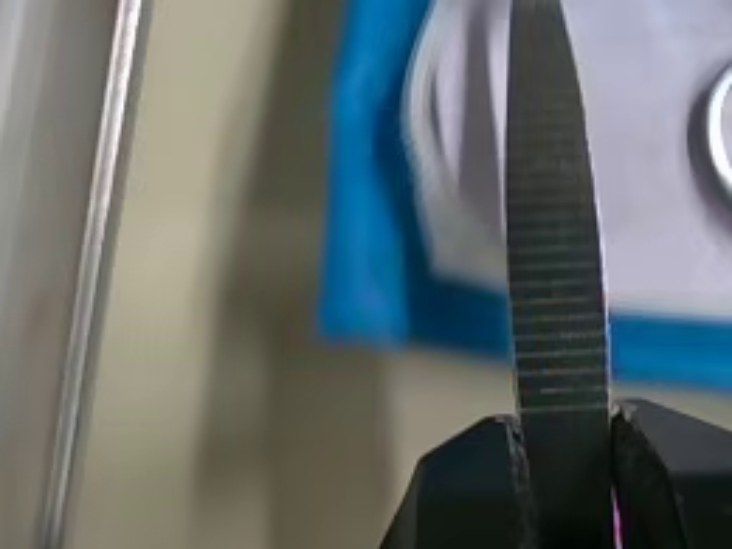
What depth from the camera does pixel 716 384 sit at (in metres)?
0.13

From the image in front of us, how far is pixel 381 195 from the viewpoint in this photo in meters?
0.14

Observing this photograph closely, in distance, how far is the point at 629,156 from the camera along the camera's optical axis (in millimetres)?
141

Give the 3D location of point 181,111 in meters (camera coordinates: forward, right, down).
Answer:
(0.156, -0.025, -0.022)

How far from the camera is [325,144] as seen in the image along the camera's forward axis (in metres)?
0.15

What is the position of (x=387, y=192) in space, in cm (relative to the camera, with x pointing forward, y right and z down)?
(13.5, 0.3, -1.0)

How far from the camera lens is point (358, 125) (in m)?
0.14

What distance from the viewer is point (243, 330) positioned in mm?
147

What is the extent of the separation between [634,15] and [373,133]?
4.0cm

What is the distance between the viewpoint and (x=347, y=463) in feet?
0.46

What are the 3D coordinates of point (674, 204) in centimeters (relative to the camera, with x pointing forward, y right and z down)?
(13.9, 3.9, -0.9)

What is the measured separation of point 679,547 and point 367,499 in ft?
0.23

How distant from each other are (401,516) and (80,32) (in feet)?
0.34

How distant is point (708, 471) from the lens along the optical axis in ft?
0.26

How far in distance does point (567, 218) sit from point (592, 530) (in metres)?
0.03

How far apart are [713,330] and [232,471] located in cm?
6.3

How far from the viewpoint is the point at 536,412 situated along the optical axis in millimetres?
94

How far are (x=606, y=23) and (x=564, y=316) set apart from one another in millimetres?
63
